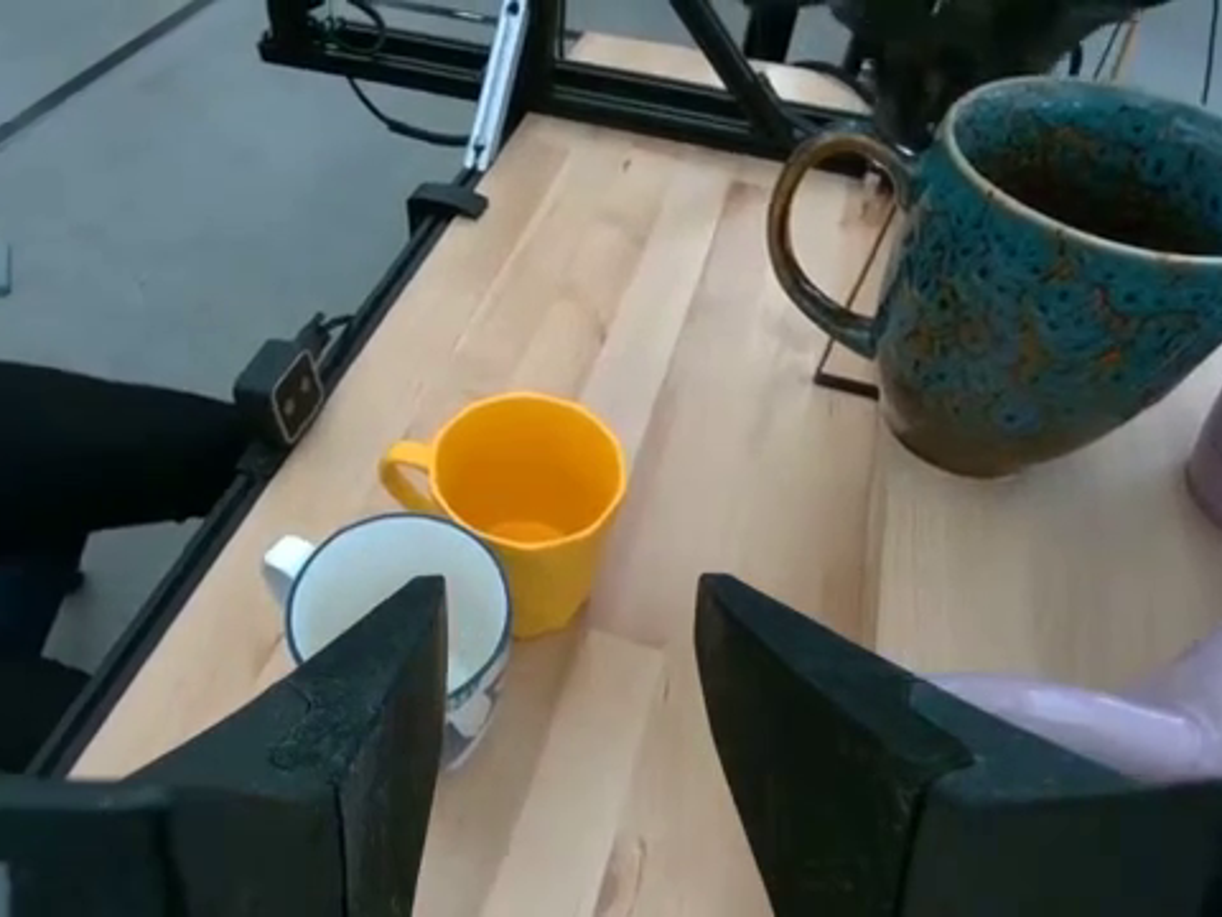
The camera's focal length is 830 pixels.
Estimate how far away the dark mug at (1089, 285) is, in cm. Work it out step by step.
Physical size ≈ 10.8 cm
Opposite edges: (955, 108), (1170, 392)
Size in the image = √((1170 - 955)² + (392 - 108)²) = 356 px
Distance = focal length × physical size / size in the image = 830 × 10.8 / 356 = 25.2 cm
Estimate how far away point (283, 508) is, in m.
0.472
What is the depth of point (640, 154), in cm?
72.1
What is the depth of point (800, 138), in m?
0.701
